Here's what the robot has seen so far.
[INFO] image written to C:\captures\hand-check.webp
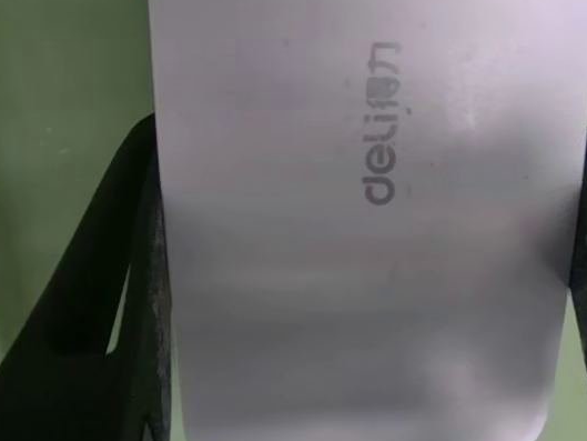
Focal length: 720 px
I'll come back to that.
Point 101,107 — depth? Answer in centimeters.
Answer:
About 13.0 centimetres.
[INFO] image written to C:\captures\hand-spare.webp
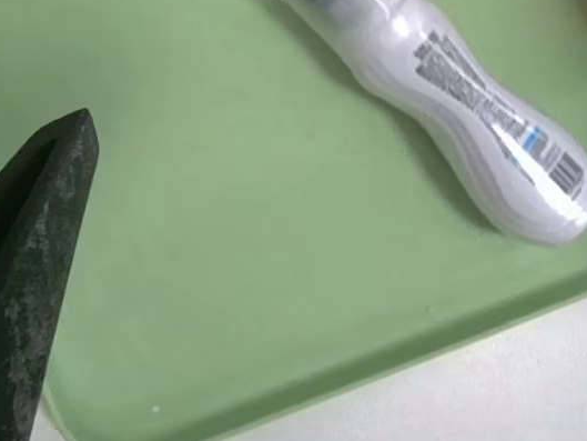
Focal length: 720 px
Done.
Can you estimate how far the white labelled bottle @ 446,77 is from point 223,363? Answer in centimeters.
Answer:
14.4 centimetres or so.
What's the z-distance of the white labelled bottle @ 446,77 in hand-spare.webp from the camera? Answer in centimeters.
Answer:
It's roughly 26.4 centimetres from the lens.
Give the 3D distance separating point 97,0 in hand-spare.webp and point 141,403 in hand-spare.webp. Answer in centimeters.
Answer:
I'd say 16.1 centimetres.
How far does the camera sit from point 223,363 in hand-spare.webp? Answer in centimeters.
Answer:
Approximately 29.8 centimetres.
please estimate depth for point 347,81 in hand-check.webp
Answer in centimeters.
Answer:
10.6 centimetres.
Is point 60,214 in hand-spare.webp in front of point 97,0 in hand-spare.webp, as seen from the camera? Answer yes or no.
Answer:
Yes
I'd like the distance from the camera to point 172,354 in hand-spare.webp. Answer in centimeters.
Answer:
29.4 centimetres or so.
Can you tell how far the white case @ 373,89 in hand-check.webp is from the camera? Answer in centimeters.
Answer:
Its depth is about 10.7 centimetres.
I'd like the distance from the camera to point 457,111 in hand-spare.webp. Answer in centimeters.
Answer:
It's 26.8 centimetres away.
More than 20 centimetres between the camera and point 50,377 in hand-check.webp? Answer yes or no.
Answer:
No
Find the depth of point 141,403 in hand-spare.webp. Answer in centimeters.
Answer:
It's roughly 29.3 centimetres from the lens.
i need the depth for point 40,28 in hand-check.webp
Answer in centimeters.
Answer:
Around 12.5 centimetres.
